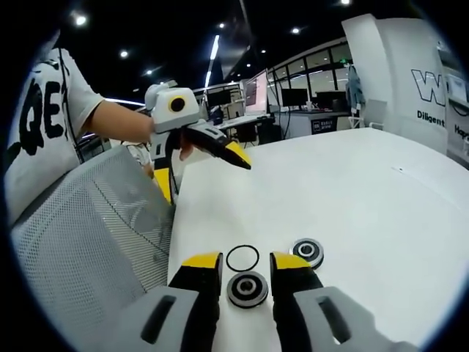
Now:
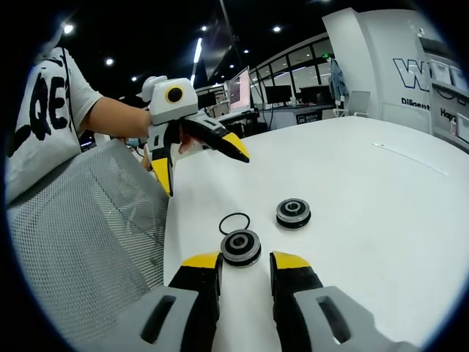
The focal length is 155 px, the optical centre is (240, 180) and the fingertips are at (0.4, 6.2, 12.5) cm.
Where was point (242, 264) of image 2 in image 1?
[248, 307]
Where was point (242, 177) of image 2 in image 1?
[249, 187]
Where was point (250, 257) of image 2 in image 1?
[257, 302]
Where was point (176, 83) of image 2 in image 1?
[180, 93]
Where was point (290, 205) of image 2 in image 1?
[303, 248]
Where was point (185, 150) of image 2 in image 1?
[186, 157]
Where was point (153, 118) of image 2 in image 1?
[155, 126]
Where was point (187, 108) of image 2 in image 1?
[189, 117]
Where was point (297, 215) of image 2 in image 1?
[311, 261]
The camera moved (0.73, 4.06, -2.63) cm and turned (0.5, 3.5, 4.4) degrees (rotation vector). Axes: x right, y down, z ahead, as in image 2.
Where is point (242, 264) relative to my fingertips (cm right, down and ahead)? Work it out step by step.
In image 1: (248, 307)
Lens distortion: too large to triangulate
Depth ≈ 13.8 cm
Right of the camera ≈ 0.2 cm
Down from the camera ≈ 8.3 cm
Offset = (right, down, depth) - fingertips = (0.2, 8.3, 13.8) - (0.4, 6.2, 12.5) = (-0.2, 2.1, 1.3) cm
Is that point where the fingertips would close? no
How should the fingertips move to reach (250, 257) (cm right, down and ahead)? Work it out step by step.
In image 1: (257, 302)
Lens distortion: too large to triangulate
Depth ≈ 13.7 cm
Right of the camera ≈ 1.0 cm
Down from the camera ≈ 7.4 cm
Offset = (right, down, depth) - fingertips = (1.0, 7.4, 13.7) - (0.4, 6.2, 12.5) = (0.6, 1.2, 1.2) cm
Is that point where the fingertips would close? maybe
